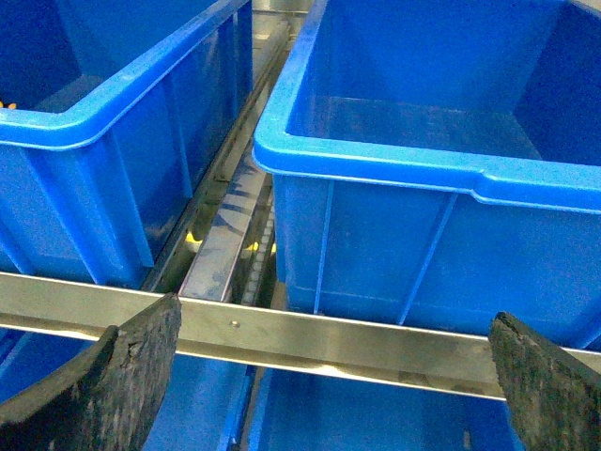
In this photo, does the surface at x=498, y=180 lie less than 0.3 m from the point the shot was taken from?
a) Yes
b) No
a) Yes
Does the box located at x=394, y=160 appear closer to the camera than the surface at x=250, y=185 in this picture?
a) No
b) Yes
b) Yes
From the camera, how far is the surface at x=417, y=123?
a) 1.097 m
b) 0.575 m
b) 0.575 m
Between the surface at x=223, y=148 and the surface at x=507, y=244, which is further from where the shot was taken?
a) the surface at x=507, y=244
b) the surface at x=223, y=148
b) the surface at x=223, y=148
In terms of depth, which comes first from the camera: the surface at x=351, y=124 or the surface at x=299, y=421?
a) the surface at x=351, y=124
b) the surface at x=299, y=421
a) the surface at x=351, y=124
Let me check the distance from the box located at x=394, y=160 to the surface at x=351, y=124.
a) 0.199 m
b) 0.846 m
c) 0.410 m
d) 1.748 m
c) 0.410 m
